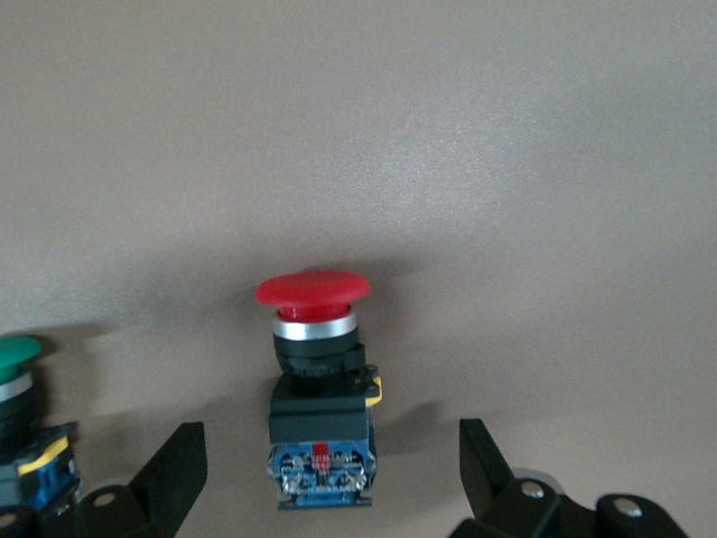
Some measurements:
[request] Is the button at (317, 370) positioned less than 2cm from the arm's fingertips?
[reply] Nope.
